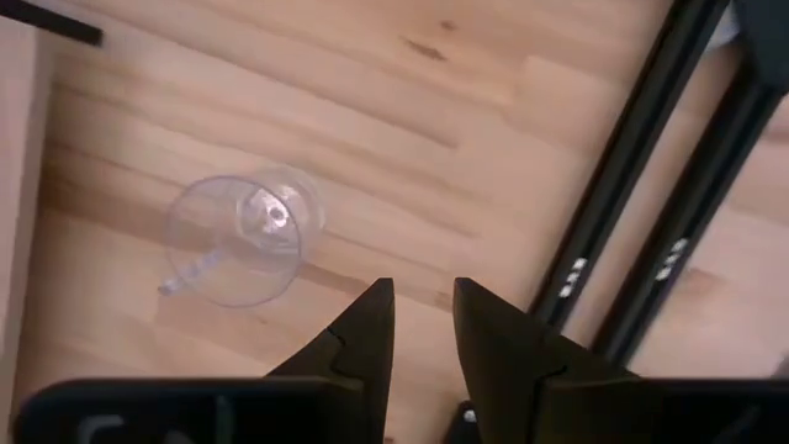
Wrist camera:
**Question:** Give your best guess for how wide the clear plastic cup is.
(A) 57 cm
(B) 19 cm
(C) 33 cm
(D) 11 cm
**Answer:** (D) 11 cm

